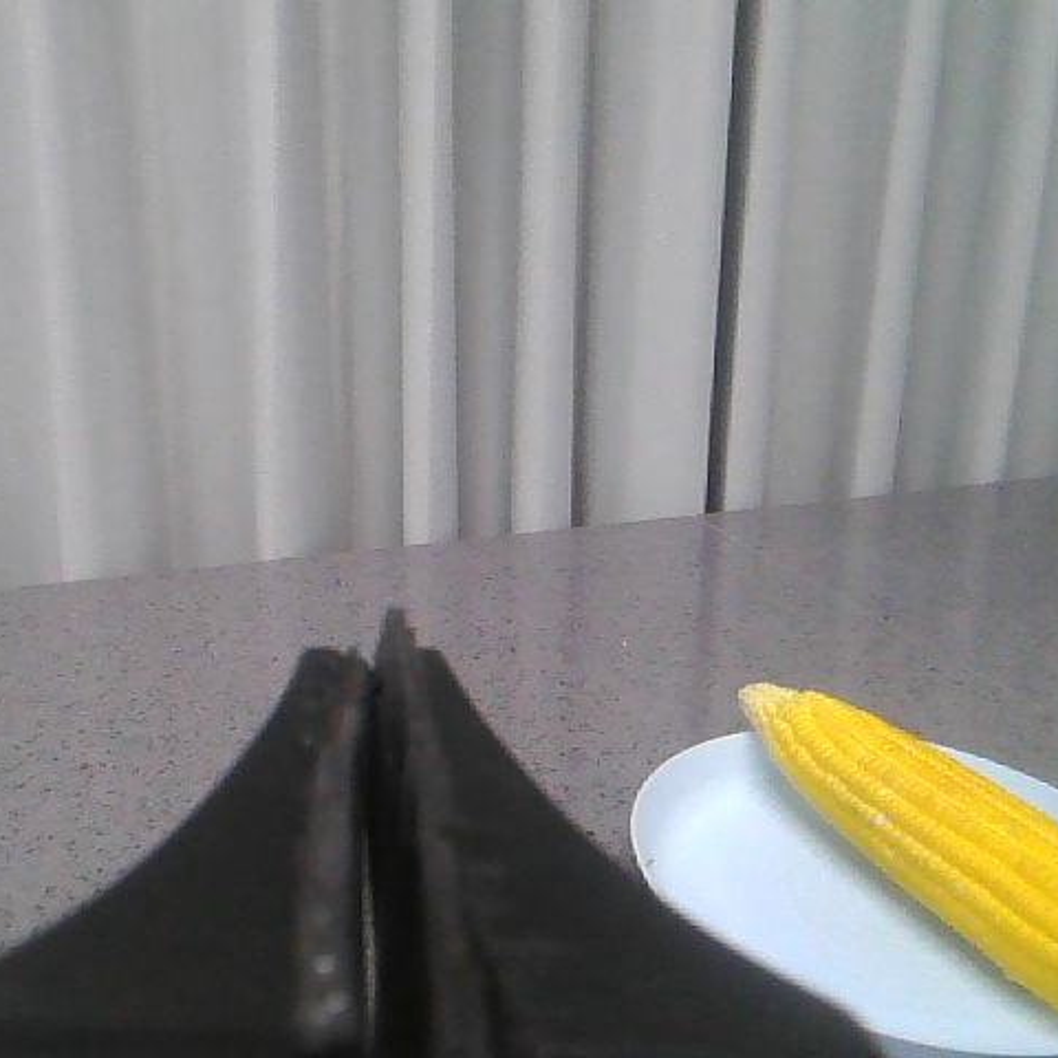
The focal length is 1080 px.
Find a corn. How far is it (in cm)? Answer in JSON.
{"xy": [984, 858], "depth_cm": 35.8}
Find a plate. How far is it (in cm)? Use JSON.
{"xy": [735, 849], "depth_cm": 42.3}
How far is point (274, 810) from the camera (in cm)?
8.3
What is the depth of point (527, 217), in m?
0.764
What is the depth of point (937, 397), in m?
0.896
